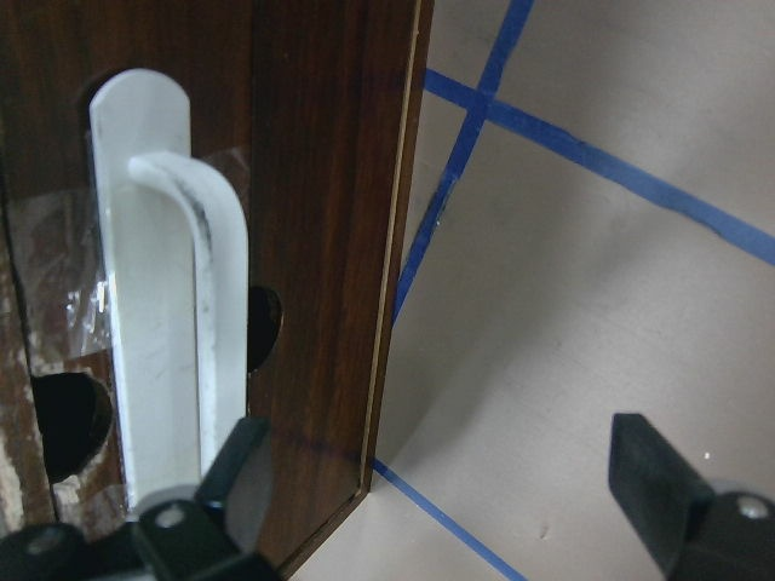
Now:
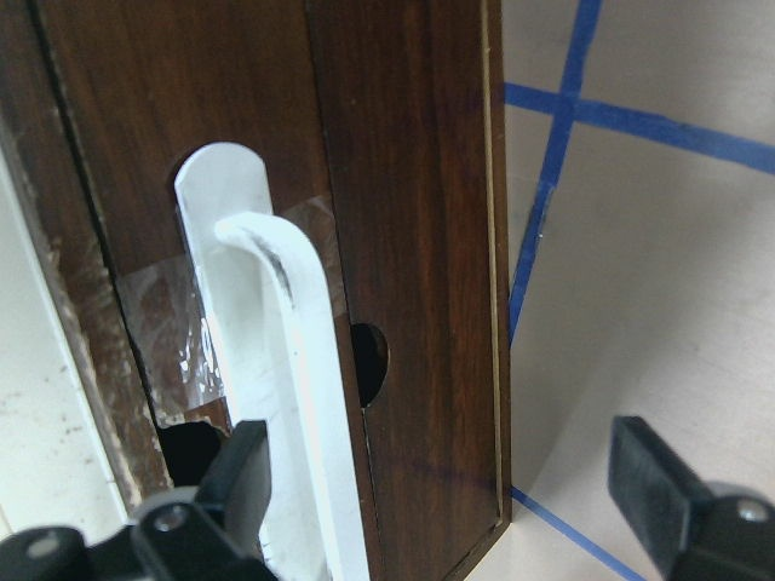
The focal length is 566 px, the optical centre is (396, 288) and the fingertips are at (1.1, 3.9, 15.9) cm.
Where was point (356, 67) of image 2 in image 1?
[294, 19]
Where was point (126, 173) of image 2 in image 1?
[35, 84]
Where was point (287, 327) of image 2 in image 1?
[200, 282]
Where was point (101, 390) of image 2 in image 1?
out of view
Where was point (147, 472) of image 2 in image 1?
[14, 424]
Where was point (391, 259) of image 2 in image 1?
[298, 225]
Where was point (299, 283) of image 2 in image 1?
[221, 237]
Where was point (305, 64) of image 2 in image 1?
[245, 5]
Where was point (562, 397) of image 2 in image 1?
[433, 378]
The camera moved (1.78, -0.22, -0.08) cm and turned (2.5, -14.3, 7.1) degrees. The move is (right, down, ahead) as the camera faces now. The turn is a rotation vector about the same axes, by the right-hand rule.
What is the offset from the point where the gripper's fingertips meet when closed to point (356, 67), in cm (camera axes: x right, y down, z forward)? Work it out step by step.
In image 1: (294, 19)
Lens distortion: small
With the camera's turn undone = (294, 19) rotated by (-2.5, 14.3, -7.1) degrees = (407, 59)
Shift in x = 407 - 356 = 51 px
Pixels from centre = 407 - 396 = 11 px
Depth = (focal length * move right - pixels from centre * move ahead) / shift = (566 * 1.78 - 11 * (-0.08)) / 51 = (1007.48 - (-0.88)) / 51 = 1008.36 / 51 = 19.8 cm
Right of the camera = (x - centre x) * depth / focal length = (356 - 396) * 19.8 / 566 = -1.4 cm
Down from the camera = (y - centre y) * depth / focal length = (67 - 288) * 19.8 / 566 = -7.7 cm
Offset = (right, down, depth) - fingertips = (-1.4, -7.7, 19.8) - (1.1, 3.9, 15.9) = (-2.5, -11.6, 3.9) cm
Is that point where the fingertips would close? no
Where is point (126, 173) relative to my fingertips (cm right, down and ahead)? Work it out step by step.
In image 1: (35, 84)
Lens distortion: small
With the camera's turn undone = (35, 84) rotated by (-2.5, 14.3, -7.1) degrees = (195, 165)
Shift in x = 195 - 126 = 69 px
Pixels from centre = 195 - 396 = -201 px
Depth = (focal length * move right - pixels from centre * move ahead) / shift = (566 * 1.78 - (-201) * (-0.08)) / 69 = (1007.48 - 16.08) / 69 = 991.4 / 69 = 14.4 cm
Right of the camera = (x - centre x) * depth / focal length = (126 - 396) * 14.4 / 566 = -6.9 cm
Down from the camera = (y - centre y) * depth / focal length = (173 - 288) * 14.4 / 566 = -2.9 cm
Offset = (right, down, depth) - fingertips = (-6.9, -2.9, 14.4) - (1.1, 3.9, 15.9) = (-8.0, -6.8, -1.5) cm
Is that point where the fingertips would close? no
